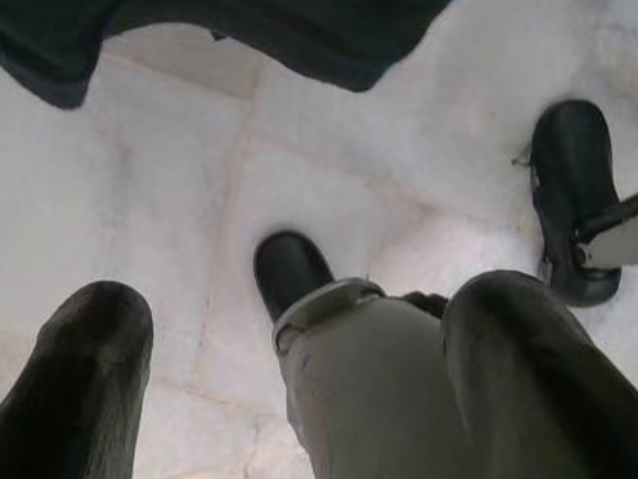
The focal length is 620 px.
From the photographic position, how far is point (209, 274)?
57.0 cm

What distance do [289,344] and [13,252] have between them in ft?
1.139

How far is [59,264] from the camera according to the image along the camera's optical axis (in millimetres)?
550

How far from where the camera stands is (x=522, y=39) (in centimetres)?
58.2

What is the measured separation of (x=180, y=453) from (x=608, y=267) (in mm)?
435

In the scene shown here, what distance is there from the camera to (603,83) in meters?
0.596

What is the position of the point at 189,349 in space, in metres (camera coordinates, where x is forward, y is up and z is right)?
(0.575, -0.105, -0.124)

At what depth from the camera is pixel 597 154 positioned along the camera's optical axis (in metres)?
0.586

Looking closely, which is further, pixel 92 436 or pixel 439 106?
pixel 439 106

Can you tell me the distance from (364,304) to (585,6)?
1.416ft

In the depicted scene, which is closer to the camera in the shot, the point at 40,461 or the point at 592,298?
the point at 40,461

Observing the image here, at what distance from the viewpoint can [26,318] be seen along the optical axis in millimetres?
552

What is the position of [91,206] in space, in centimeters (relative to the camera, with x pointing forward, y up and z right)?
(54.8, 3.1, -20.8)

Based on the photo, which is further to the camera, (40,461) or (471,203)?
(471,203)

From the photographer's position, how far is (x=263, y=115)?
0.558 m

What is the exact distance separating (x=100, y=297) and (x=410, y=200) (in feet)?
1.677

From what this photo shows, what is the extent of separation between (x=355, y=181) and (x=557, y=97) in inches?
7.80

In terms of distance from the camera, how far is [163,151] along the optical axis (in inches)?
21.69

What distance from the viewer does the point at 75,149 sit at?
54.0cm

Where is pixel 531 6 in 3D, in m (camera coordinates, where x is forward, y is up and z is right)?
(0.580, 0.204, 0.186)
